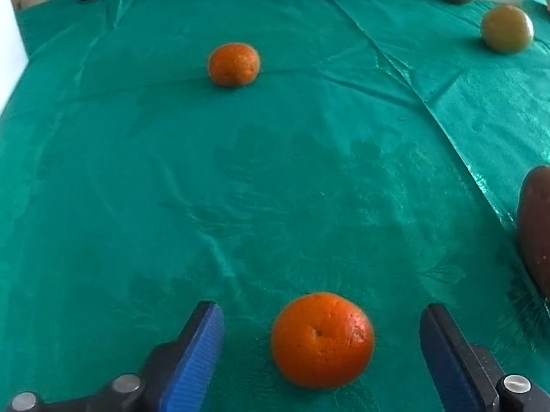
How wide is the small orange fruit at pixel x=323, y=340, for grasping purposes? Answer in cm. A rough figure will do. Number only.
3

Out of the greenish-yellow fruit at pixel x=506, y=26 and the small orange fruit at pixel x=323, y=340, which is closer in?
small orange fruit

